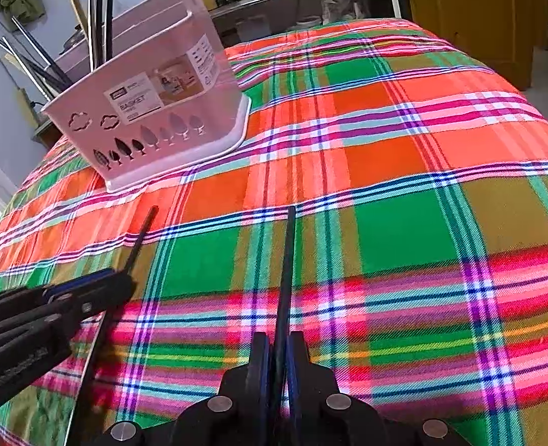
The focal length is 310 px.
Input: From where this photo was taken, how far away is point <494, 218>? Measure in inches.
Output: Roughly 4.8 inches
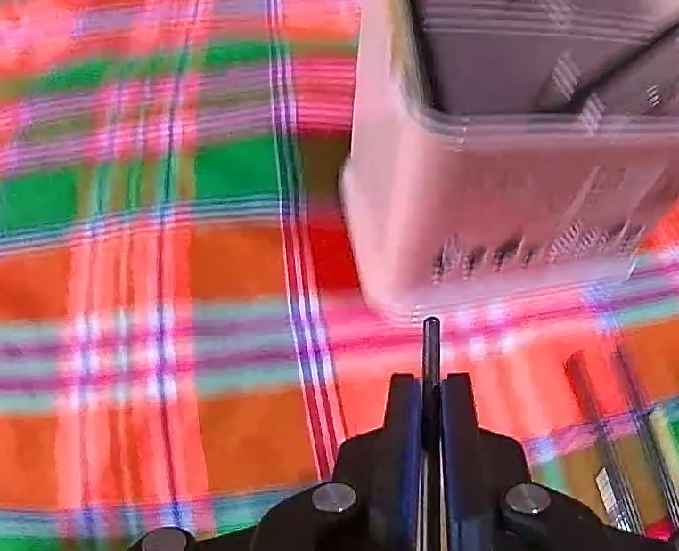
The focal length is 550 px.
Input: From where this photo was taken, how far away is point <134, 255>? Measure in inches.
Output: Roughly 9.8 inches
